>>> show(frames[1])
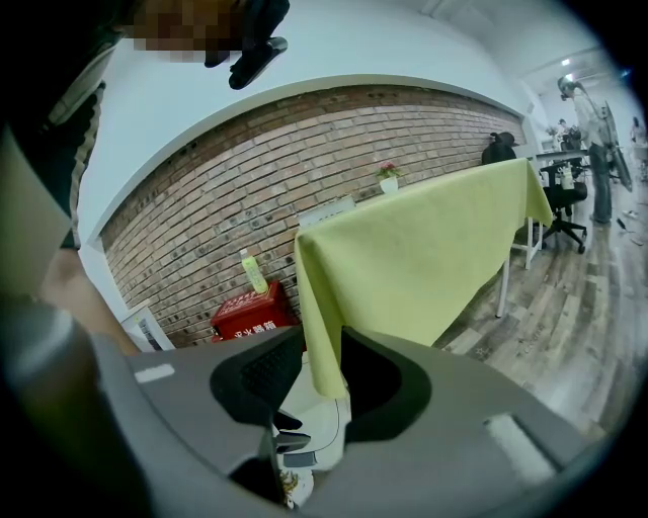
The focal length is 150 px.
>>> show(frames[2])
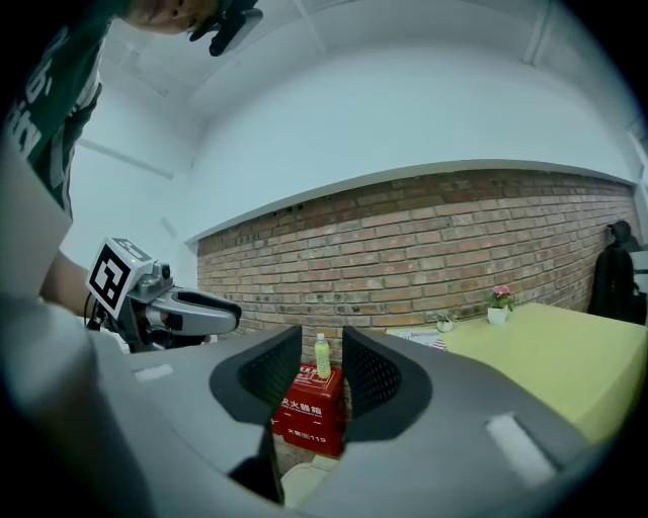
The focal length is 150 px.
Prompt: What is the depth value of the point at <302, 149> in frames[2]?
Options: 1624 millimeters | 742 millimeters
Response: 742 millimeters

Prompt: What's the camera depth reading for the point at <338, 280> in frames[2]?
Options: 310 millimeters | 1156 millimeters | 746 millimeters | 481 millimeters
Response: 746 millimeters

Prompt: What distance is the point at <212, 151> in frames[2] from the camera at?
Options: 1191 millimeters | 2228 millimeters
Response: 1191 millimeters

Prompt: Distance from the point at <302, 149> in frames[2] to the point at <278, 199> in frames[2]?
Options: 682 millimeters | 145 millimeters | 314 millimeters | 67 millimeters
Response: 314 millimeters

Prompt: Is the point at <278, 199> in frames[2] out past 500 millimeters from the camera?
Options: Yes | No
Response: Yes

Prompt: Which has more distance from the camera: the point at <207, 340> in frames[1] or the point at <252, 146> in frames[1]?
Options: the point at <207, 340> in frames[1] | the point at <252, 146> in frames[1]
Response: the point at <207, 340> in frames[1]

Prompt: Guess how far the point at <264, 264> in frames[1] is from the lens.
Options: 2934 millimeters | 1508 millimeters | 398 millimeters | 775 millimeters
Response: 775 millimeters

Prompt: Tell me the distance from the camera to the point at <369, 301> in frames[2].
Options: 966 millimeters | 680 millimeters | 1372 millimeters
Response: 680 millimeters

